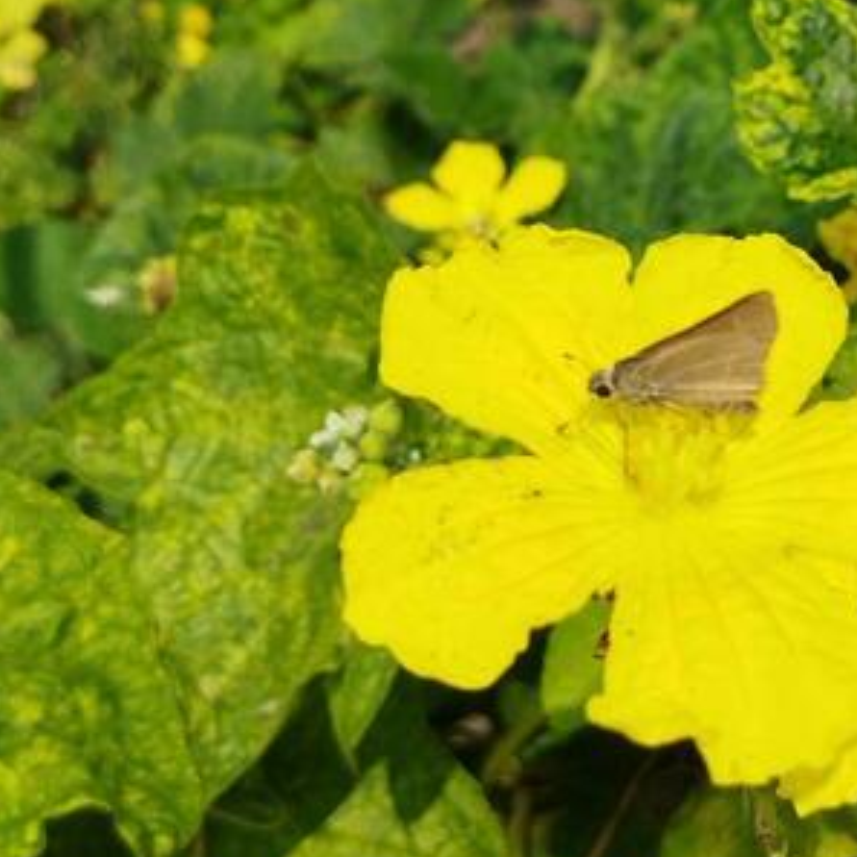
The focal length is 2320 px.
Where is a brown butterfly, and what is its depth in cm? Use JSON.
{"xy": [699, 362], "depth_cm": 25.9}
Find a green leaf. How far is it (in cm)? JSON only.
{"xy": [240, 451], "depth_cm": 39.8}
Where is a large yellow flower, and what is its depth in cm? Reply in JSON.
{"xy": [682, 503], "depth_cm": 26.5}
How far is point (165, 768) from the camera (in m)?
0.373
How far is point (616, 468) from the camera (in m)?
0.272
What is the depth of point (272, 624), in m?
0.389
